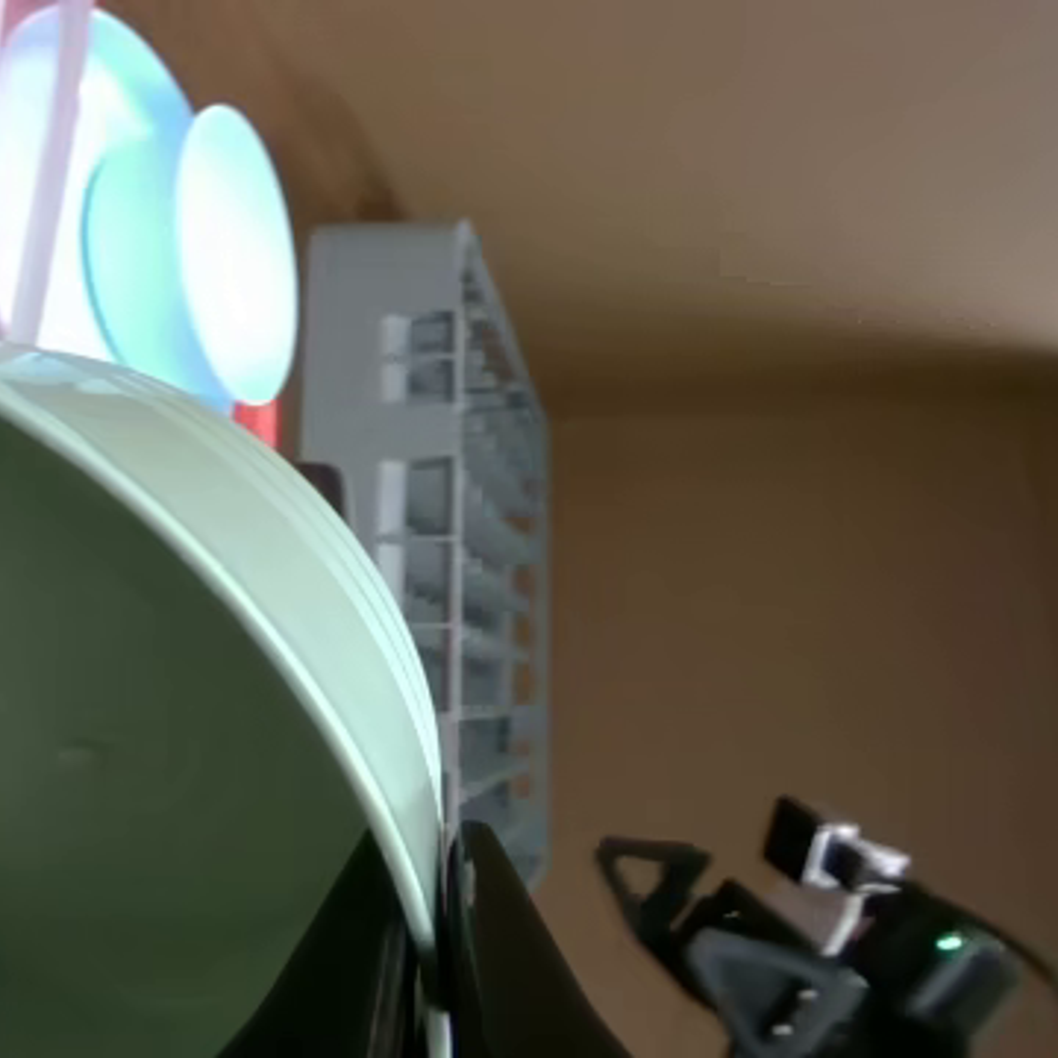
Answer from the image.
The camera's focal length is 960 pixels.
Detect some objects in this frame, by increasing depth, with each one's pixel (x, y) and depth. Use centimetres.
1. light blue bowl: [239, 277], 40.5 cm
2. white dish rack: [418, 389], 58.9 cm

